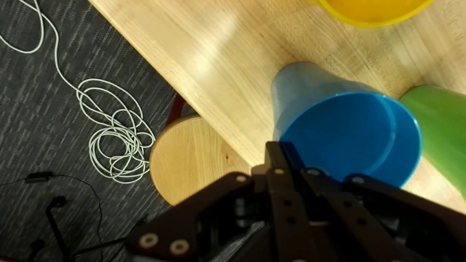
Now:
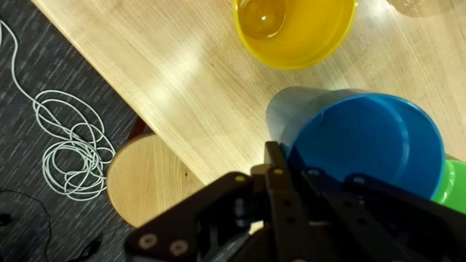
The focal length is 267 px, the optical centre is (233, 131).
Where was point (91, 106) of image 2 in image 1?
[129, 92]
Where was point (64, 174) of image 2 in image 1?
[109, 158]
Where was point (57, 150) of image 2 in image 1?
[101, 136]
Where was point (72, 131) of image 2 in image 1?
[114, 117]
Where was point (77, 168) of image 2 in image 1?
[120, 153]
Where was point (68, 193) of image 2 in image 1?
[114, 177]
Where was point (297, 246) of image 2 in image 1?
on the gripper
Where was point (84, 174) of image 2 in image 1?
[127, 158]
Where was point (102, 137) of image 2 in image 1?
[141, 122]
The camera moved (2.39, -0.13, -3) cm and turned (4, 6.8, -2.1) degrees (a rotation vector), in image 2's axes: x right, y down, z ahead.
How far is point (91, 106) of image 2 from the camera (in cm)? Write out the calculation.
Match in image 1: (129, 92)
Lens distortion: small
Without the rotation = (129, 92) rotated by (-4, -6.8, 2.1) degrees = (93, 105)
Shift in x = 93 − 91 = 2 px, too small to triangulate
Depth ≈ 130.3 cm
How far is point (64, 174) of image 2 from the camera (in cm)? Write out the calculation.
Match in image 1: (109, 158)
Lens distortion: small
Without the rotation = (109, 158) rotated by (-4, -6.8, 2.1) degrees = (65, 174)
Shift in x = 65 − 64 = 1 px, too small to triangulate
Depth ≈ 142.1 cm
